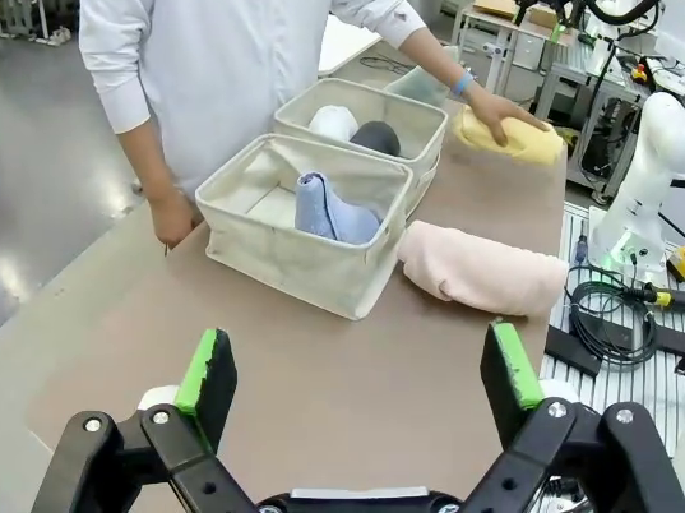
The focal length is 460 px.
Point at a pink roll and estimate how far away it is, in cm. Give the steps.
Position in the image: (482, 268)
Edge pixels: (398, 250), (561, 295)
Size in pixels = sqrt((561 - 398)^2 + (295 - 250)^2) = 169 px
Actual size ≈ 25.4 cm
Distance = focal length * actual size / size in pixels = 460 * 25.4 / 169 = 69.1 cm
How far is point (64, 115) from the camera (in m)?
2.73
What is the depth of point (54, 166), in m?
2.30
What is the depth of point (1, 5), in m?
3.83
